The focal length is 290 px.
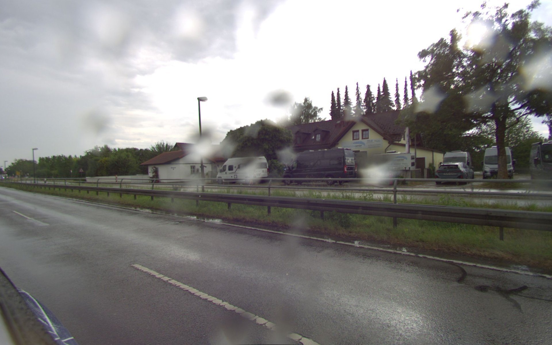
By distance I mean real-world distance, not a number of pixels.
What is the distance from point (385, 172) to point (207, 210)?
54.3ft

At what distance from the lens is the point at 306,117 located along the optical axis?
6863 centimetres

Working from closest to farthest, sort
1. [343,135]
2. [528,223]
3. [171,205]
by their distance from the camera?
[528,223]
[171,205]
[343,135]

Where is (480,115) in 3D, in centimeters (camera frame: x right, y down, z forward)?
(1239, -326, 1703)

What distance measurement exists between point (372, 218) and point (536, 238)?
3392 millimetres

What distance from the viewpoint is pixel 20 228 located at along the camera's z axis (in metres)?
8.41

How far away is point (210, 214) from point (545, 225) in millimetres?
8595

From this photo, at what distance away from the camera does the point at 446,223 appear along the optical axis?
7011mm

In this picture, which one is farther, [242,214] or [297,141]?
[297,141]

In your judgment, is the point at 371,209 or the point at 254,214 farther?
the point at 254,214

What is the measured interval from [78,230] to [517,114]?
2051 centimetres

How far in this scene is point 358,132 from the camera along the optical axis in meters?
34.0

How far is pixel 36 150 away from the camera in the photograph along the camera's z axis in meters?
39.4

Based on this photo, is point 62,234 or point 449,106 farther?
point 449,106

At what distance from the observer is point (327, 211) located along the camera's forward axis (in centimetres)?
789

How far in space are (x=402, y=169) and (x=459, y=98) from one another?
717 centimetres

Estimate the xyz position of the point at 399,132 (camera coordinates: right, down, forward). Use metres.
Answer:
(14.14, -4.17, 31.65)

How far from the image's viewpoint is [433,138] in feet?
140

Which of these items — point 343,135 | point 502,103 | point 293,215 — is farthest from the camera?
point 343,135

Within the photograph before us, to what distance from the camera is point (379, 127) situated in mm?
34339

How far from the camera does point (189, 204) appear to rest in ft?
40.6

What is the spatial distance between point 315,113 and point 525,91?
5512cm

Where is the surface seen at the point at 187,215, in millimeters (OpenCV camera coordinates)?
(-3217, 1634, 10932)
